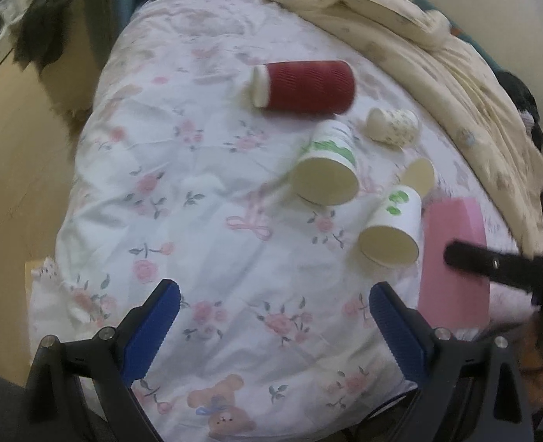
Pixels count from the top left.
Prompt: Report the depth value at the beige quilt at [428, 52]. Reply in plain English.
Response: Close to 0.48 metres.

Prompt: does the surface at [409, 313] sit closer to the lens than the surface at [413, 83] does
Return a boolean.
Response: true

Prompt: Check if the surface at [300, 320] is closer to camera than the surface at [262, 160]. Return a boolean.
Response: true

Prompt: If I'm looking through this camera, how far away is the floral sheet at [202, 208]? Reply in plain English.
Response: Its depth is about 0.22 metres.

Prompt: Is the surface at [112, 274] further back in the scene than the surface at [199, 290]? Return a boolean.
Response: false

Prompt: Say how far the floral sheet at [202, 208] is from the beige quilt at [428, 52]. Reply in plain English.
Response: 0.79 metres

